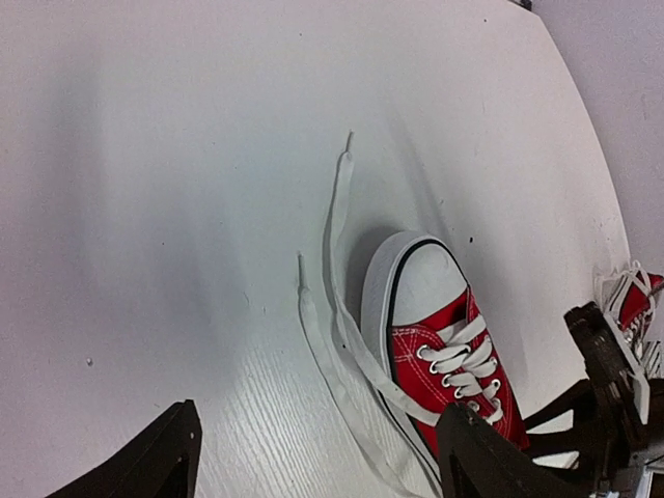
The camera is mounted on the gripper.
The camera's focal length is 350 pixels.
Let me know the depth of the surface at [367, 195]. Use millimetres. Reply in plain English.
The depth is 255 mm.
In terms of distance from the camera, does the surface at [27, 311] exceed the surface at [518, 63]? True or false?
False.
Less than 800 mm from the camera: is that where the surface at [589, 178] is? True or false?
True.
Which of these is closer to the viewer: the surface at [215, 80] or the surface at [54, 321]? Reply in plain English.
The surface at [54, 321] is the nearer one.
How far is it from the surface at [54, 321] over to the surface at [259, 362] in millimetres? Reply in plain English.
Estimated: 126 mm.
how far is the surface at [367, 195] from the surface at [518, 63] in real life
Use millimetres. Reply in plain English.
Around 366 mm.
